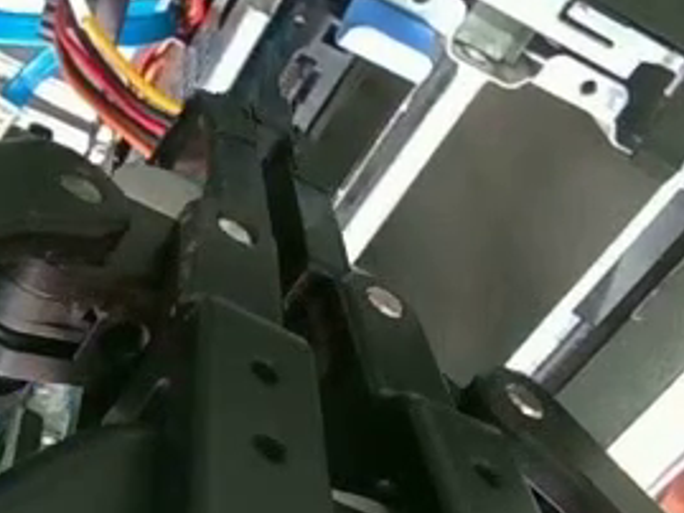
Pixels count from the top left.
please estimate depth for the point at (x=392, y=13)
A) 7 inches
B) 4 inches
A)
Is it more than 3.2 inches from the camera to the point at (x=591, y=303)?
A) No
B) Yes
B)
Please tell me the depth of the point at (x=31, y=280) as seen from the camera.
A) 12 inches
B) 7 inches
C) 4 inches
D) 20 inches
C)
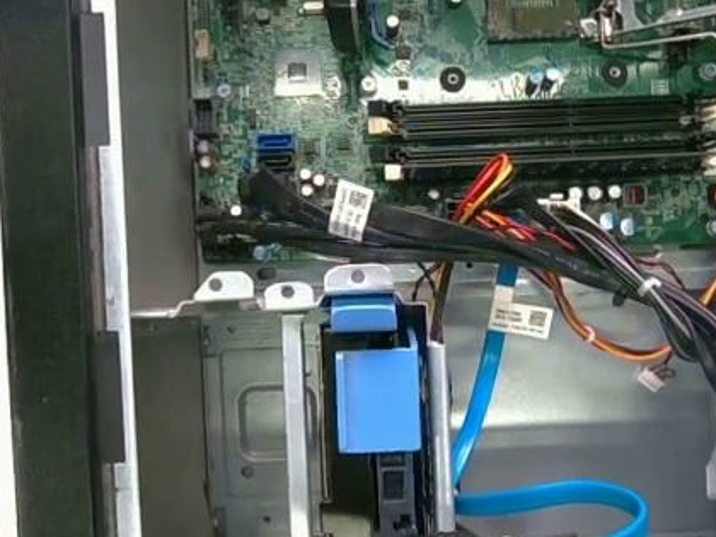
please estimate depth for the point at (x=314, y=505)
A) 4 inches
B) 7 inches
B)
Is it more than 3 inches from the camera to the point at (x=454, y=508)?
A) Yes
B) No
A)
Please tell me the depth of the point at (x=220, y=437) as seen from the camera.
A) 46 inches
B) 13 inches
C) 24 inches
B)
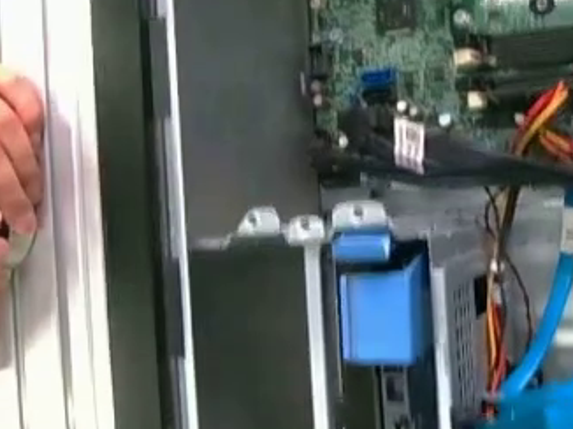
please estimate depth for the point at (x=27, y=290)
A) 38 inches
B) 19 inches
B)
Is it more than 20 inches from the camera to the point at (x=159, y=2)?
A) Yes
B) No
B)
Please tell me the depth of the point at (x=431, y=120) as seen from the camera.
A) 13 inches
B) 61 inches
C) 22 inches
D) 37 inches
A)
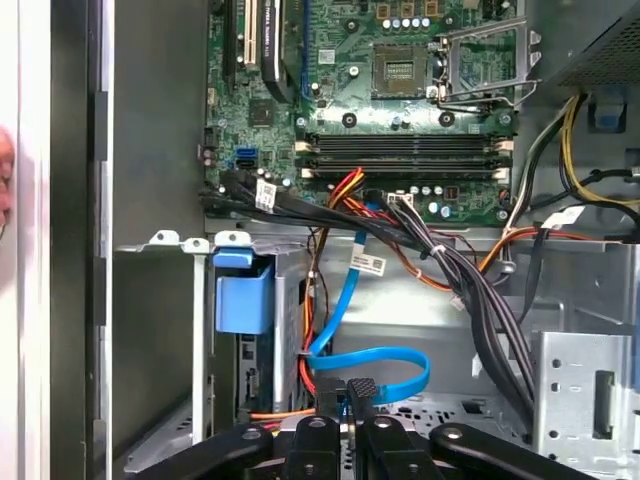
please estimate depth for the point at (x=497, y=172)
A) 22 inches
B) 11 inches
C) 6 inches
B)
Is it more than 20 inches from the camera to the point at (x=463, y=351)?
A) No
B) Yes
A)
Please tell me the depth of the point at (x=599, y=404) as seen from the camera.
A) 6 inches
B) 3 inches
A)
